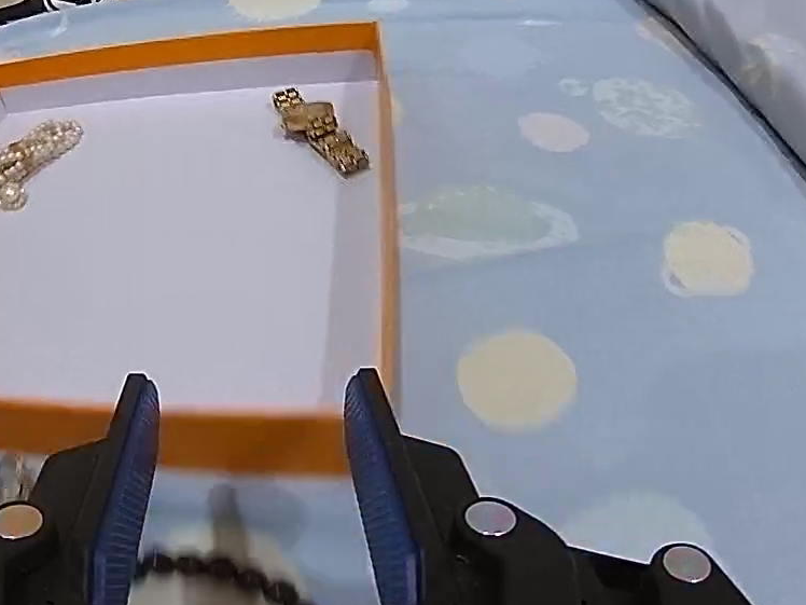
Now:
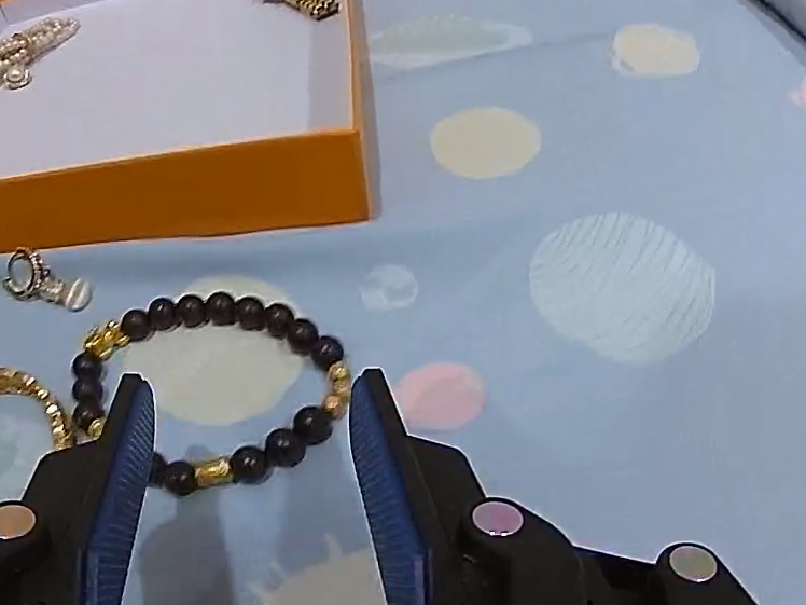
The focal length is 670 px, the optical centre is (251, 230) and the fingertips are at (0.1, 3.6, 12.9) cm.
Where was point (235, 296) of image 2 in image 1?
[237, 564]
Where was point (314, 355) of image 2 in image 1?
out of view
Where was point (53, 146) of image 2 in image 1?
[47, 303]
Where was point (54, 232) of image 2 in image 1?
[45, 441]
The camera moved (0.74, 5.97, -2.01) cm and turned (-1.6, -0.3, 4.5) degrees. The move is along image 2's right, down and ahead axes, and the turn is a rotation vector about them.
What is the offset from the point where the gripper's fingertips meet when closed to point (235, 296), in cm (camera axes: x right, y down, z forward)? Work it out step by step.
Same point in image 1: (237, 564)
Lens distortion: too large to triangulate
Depth: about 17.9 cm
Right of the camera = (x - centre x) * depth / focal length = (235 - 251) * 17.9 / 670 = -0.4 cm
Down from the camera = (y - centre y) * depth / focal length = (296 - 230) * 17.9 / 670 = 1.8 cm
Offset = (right, down, depth) - fingertips = (-0.4, 1.8, 17.9) - (0.1, 3.6, 12.9) = (-0.5, -1.8, 5.0) cm
Between the fingers? no
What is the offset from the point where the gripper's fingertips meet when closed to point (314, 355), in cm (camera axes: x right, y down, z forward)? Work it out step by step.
Same point in image 1: out of view, so can't triangulate
Depth: about 15.7 cm
Right of the camera = (x - centre x) * depth / focal length = (314 - 251) * 15.7 / 670 = 1.5 cm
Down from the camera = (y - centre y) * depth / focal length = (355 - 230) * 15.7 / 670 = 2.9 cm
Offset = (right, down, depth) - fingertips = (1.5, 2.9, 15.7) - (0.1, 3.6, 12.9) = (1.4, -0.7, 2.8) cm
Between the fingers? no
